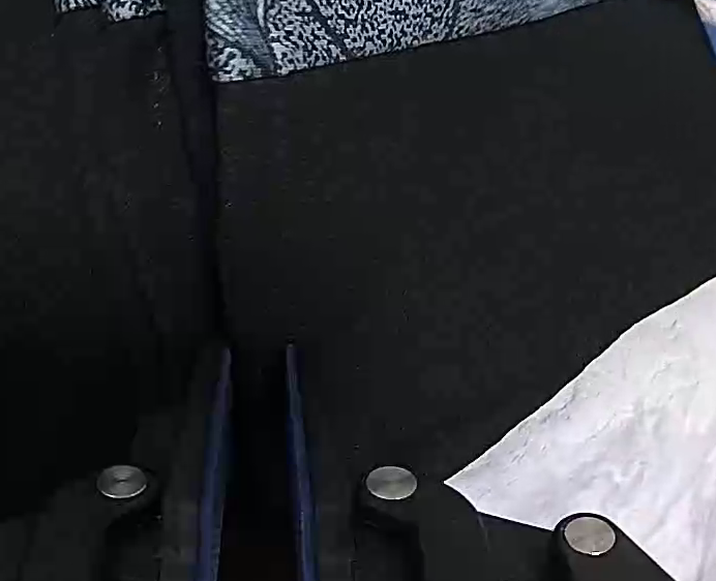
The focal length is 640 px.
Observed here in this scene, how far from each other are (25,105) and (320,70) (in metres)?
0.07

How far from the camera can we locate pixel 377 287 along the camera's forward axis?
0.536 feet

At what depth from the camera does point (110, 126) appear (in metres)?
0.13

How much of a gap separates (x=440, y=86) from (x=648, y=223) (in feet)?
0.32

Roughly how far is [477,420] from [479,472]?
2.3cm

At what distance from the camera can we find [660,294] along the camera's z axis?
0.22 metres

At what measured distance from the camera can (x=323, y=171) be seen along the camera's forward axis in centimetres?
15.6

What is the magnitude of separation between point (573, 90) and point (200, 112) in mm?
123

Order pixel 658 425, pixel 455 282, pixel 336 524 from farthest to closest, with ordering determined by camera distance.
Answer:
pixel 658 425
pixel 455 282
pixel 336 524

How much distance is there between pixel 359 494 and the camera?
8.5cm

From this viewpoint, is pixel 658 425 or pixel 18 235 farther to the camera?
pixel 658 425

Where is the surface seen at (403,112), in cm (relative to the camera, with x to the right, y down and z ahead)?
(1.3, -4.7, 16.6)

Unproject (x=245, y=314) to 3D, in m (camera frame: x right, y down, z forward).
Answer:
(-0.026, 0.006, 0.146)

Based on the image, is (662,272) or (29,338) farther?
(662,272)

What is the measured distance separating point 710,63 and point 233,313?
0.23m

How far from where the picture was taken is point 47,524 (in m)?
0.07

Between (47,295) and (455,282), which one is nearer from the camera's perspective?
(47,295)

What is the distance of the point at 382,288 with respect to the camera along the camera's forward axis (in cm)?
16.4

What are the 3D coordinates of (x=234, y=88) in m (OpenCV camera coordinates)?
(-0.028, -0.047, 0.141)

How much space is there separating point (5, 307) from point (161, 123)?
5.4cm

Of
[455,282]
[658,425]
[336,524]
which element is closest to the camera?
[336,524]

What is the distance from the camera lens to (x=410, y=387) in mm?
166

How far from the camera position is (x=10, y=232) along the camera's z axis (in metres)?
0.12
